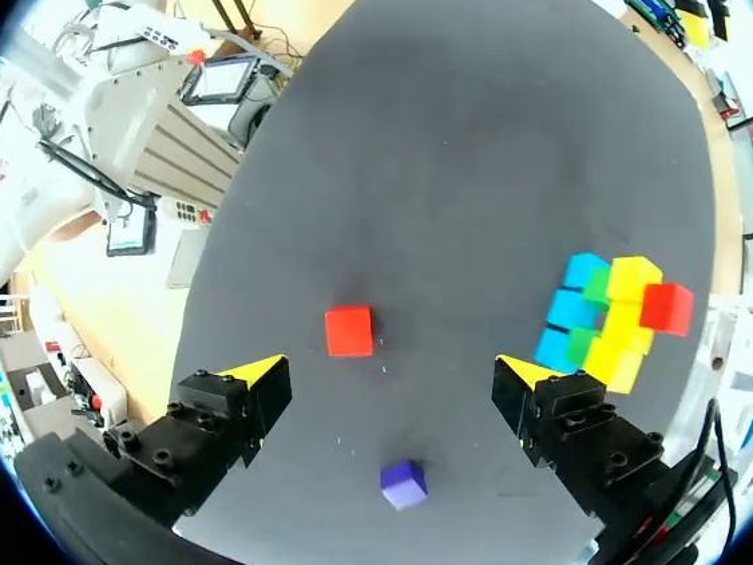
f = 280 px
Determine whether the small loose red cube seen at 347,330 is narrower than 0.021 metres. Answer: no
Please give distance of the small purple cube seen at 403,482 from the small loose red cube seen at 347,330. Answer: roughly 0.139 metres
How far does the dark grey cloth-covered table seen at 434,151 lie from the point of view of this shot? Answer: I'd estimate 0.221 metres.
How far back from the lens is the small purple cube seen at 403,482? Answer: Estimated at 0.177 metres.
